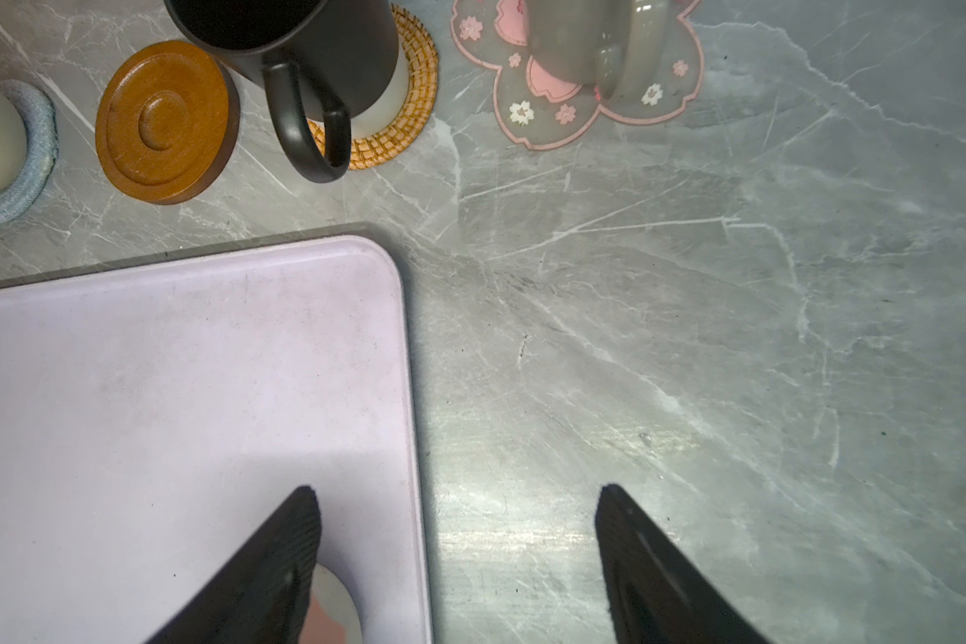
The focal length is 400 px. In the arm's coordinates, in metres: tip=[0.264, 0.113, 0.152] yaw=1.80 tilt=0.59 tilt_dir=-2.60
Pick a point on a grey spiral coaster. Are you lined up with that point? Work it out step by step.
Grey spiral coaster: at (0, 208)
Where the gripper would land: (502, 395)
Gap right in the picture ≈ -0.382 m
Gap up in the picture ≈ 0.124 m
Picture right, in the arm's axes = (cos(yaw), sin(yaw)) = (cos(1.80), sin(1.80)) = (-0.227, 0.974)
Picture up, in the arm's axes = (-sin(yaw), cos(yaw)) = (-0.974, -0.227)
Move = gap right × picture right + gap up × picture up = -0.382 × (-0.227, 0.974) + 0.124 × (-0.974, -0.227) = (-0.034, -0.400) m
Target = tip + move = (0.264, 0.113) + (-0.034, -0.400) = (0.230, -0.287) m
Distance to move = √((-0.034)² + (-0.400)²) = 0.401 m
Lined up (within 0.02 m)? 0.401 ≥ 0.02, so no
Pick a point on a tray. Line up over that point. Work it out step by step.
Tray: at (134, 404)
Where the gripper would land: (502, 395)
Gap right in the picture ≈ -0.251 m
Gap up in the picture ≈ -0.011 m
Picture right, in the arm's axes = (cos(yaw), sin(yaw)) = (cos(1.80), sin(1.80)) = (-0.227, 0.974)
Picture up, in the arm's axes = (-sin(yaw), cos(yaw)) = (-0.974, -0.227)
Move = gap right × picture right + gap up × picture up = -0.251 × (-0.227, 0.974) + (-0.011) × (-0.974, -0.227) = (0.068, -0.242) m
Target = tip + move = (0.264, 0.113) + (0.068, -0.242) = (0.332, -0.129) m
Distance to move = √(0.068² + (-0.242)²) = 0.251 m
Lined up before the move (within 0.02 m)? 0.251 ≥ 0.02, so no
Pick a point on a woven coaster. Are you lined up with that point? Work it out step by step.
Woven coaster: at (373, 149)
Where the gripper would land: (502, 395)
Gap right in the picture ≈ -0.077 m
Gap up in the picture ≈ 0.143 m
Picture right, in the arm's axes = (cos(yaw), sin(yaw)) = (cos(1.80), sin(1.80)) = (-0.227, 0.974)
Picture up, in the arm's axes = (-sin(yaw), cos(yaw)) = (-0.974, -0.227)
Move = gap right × picture right + gap up × picture up = -0.077 × (-0.227, 0.974) + 0.143 × (-0.974, -0.227) = (-0.122, -0.107) m
Target = tip + move = (0.264, 0.113) + (-0.122, -0.107) = (0.142, 0.006) m
Distance to move = √((-0.122)² + (-0.107)²) = 0.162 m
Lined up (within 0.02 m)? 0.162 ≥ 0.02, so no
